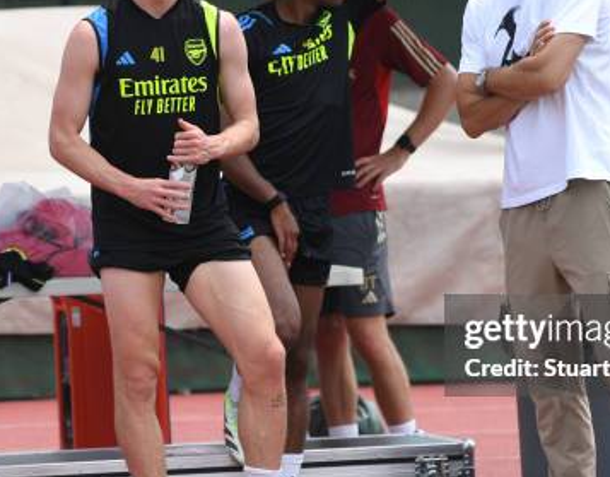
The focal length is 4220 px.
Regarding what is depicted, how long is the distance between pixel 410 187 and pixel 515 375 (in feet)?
31.9

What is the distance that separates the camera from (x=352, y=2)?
1659cm

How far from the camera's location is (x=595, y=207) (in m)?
14.1

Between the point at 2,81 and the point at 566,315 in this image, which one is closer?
the point at 566,315

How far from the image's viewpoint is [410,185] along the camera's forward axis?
81.8 ft

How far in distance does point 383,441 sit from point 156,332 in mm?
2784

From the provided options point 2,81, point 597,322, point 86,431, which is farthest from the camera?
point 2,81

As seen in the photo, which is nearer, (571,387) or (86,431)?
(571,387)

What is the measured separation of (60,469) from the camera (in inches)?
624

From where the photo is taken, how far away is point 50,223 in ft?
55.6

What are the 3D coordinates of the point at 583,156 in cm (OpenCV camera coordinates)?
(93, -27, 1410)

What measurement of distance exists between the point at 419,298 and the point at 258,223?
9.61 metres

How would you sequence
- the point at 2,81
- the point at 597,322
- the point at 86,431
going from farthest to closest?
the point at 2,81, the point at 86,431, the point at 597,322

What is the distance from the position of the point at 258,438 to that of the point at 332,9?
7.27 feet

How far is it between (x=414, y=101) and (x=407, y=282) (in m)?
22.8

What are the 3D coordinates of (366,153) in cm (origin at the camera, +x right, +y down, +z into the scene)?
(26, -35, 1751)

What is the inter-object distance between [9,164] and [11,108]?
937 mm

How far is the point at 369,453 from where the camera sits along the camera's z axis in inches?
644

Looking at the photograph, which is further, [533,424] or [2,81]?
[2,81]

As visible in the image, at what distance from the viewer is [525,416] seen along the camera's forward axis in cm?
1543

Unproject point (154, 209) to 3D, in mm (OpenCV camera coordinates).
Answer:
(-499, -96, 13982)

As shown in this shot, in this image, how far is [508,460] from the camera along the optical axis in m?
20.3

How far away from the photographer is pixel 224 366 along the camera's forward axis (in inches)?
996
